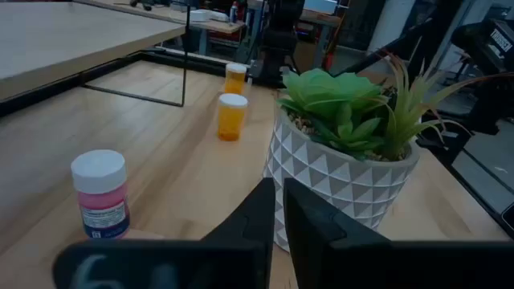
Question: Approach-axis distance from fingertips to the potted plant @ (352,152), please. In inches, please.
Answer: Approximately 3.3 inches.

Question: Where does the white cap @ (99,167) sit laterally compared with the fingertips? In inches, please.
Answer: Left by 5.4 inches.

Question: What direction, left or right, puts the gripper in line with the potted plant @ (352,152)?
Answer: Right.

Question: How much more must the gripper move forward for its fingers to be level with the white cap @ (99,167)? In inches, please.
Answer: Approximately 3.5 inches.

